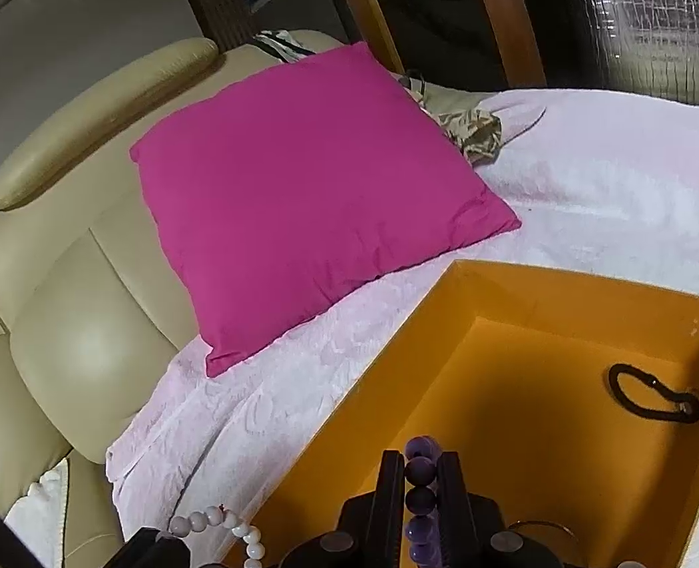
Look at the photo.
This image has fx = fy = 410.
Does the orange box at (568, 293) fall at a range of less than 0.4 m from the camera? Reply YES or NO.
YES

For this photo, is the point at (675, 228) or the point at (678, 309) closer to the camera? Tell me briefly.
Going with the point at (678, 309).

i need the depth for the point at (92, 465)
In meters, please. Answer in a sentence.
Its depth is about 0.529 m.

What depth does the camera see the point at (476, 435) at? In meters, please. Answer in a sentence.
Its depth is about 0.237 m.

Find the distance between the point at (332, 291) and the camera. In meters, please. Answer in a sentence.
That's 0.427 m.

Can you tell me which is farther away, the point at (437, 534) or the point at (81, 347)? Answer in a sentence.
That's the point at (81, 347).

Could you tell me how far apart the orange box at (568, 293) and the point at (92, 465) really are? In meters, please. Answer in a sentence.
My estimate is 0.697 m.

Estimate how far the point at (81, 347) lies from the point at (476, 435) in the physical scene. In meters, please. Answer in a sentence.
My estimate is 0.513 m.

